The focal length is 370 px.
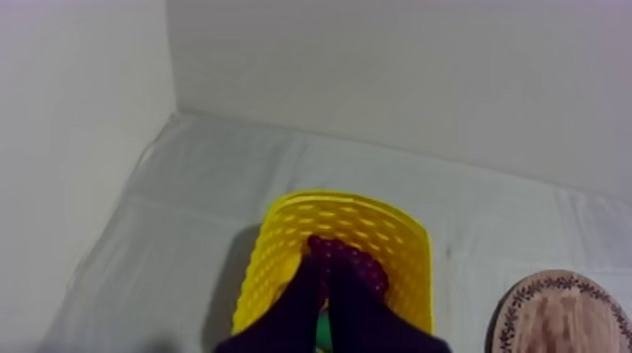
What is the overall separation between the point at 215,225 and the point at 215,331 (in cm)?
16.3

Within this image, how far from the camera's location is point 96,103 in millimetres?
426

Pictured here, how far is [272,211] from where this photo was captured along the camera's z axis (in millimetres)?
410

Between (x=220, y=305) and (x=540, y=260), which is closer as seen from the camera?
(x=220, y=305)

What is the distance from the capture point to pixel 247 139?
0.65 metres

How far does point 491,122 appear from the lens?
596 millimetres

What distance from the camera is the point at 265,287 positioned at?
0.41 metres

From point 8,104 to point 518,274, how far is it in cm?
71.7

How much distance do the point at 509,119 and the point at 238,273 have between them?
20.54 inches

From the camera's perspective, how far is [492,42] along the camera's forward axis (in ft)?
1.63

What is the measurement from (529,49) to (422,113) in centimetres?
22.3

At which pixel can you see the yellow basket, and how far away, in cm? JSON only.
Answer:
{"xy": [281, 245], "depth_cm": 45.1}

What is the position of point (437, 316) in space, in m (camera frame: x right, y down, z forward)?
(0.164, 0.185, 0.447)

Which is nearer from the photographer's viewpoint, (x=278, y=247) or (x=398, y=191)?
(x=278, y=247)

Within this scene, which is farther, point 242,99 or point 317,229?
point 242,99

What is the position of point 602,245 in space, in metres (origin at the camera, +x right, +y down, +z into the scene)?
(0.577, 0.132, 0.556)

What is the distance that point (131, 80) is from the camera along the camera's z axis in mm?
500

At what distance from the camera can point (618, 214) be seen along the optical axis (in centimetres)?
61.6
